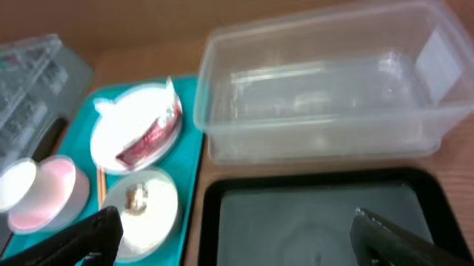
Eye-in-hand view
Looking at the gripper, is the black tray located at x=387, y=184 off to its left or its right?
Right, no doubt.
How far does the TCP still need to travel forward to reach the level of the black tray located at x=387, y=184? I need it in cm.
Around 17.5 cm forward.
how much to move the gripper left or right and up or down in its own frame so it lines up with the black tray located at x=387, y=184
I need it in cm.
It's 19.1 cm right and 11.3 cm down.
